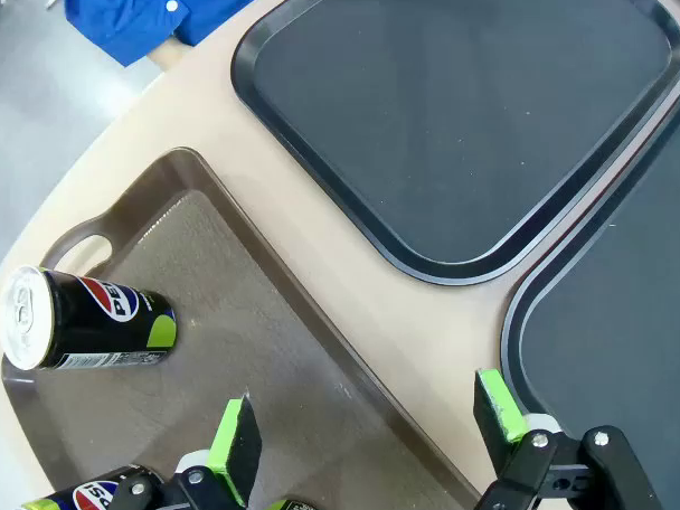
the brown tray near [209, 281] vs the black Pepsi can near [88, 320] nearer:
black Pepsi can
